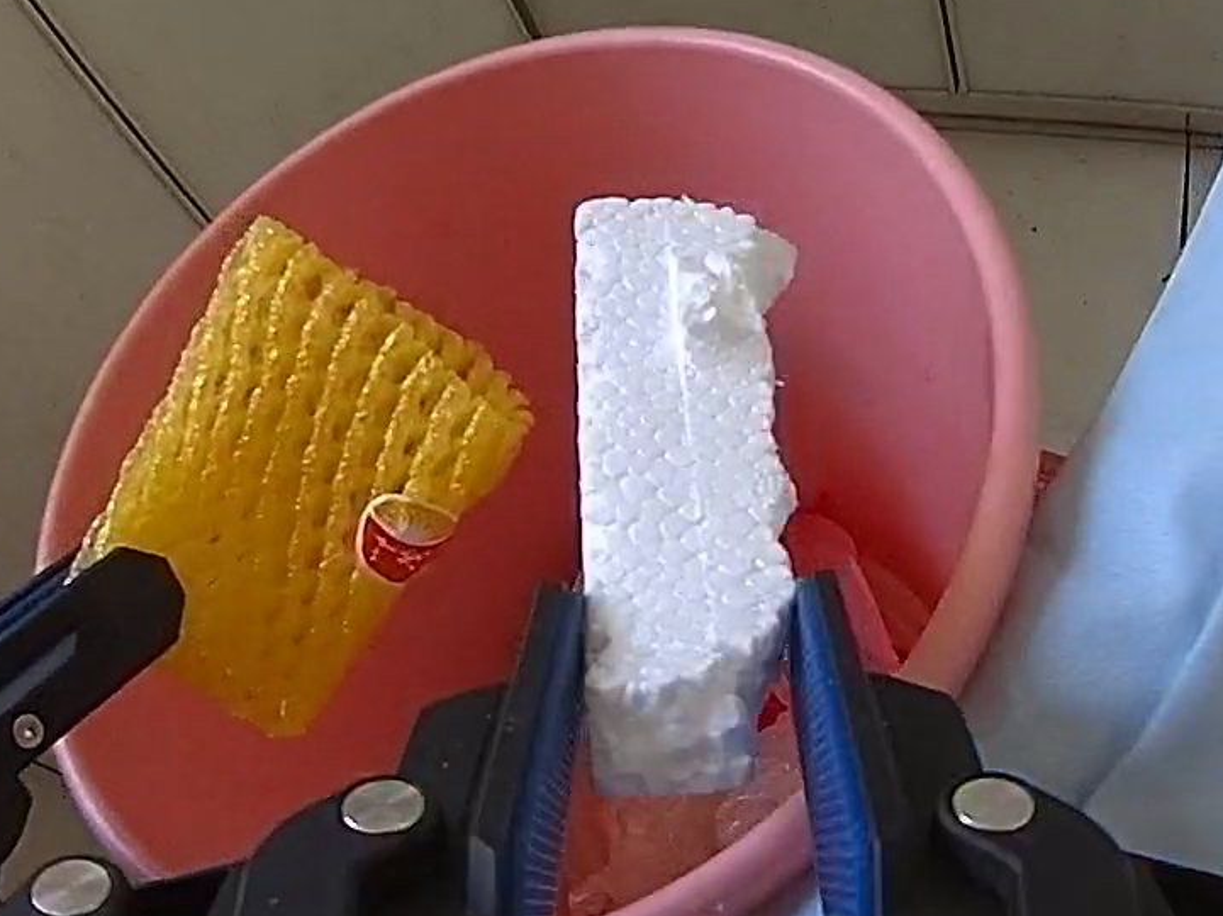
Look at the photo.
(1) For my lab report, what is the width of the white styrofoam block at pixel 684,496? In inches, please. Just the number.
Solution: 1.0
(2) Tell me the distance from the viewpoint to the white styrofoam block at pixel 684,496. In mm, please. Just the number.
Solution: 130
